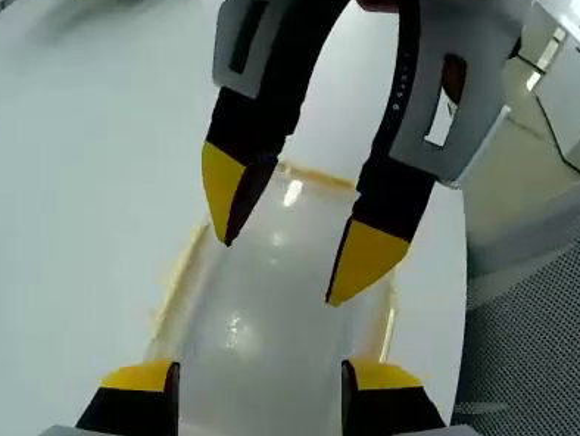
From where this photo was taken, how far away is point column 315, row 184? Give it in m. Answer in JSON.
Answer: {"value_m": 0.265}
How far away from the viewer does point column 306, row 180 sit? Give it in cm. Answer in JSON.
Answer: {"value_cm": 26.7}
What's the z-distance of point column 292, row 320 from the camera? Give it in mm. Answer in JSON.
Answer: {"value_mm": 211}
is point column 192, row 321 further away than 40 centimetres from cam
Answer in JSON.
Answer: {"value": false}
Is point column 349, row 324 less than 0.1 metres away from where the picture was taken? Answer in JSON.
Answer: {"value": false}
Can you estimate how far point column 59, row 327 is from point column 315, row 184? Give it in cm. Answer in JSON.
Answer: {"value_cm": 24.6}
